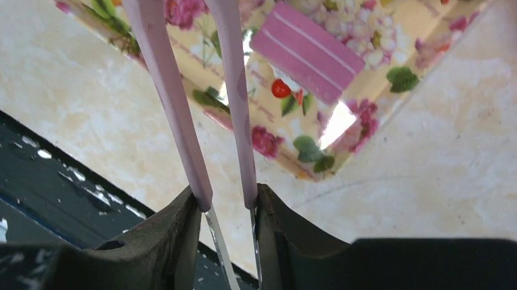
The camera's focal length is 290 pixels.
To bring the pink cake slice to the flowered tray at (401, 35), is the motion to the right or to the left in the image? right
At a 0.07 m opening, is the pink cake slice narrow enough for the gripper fingers? True or false? true
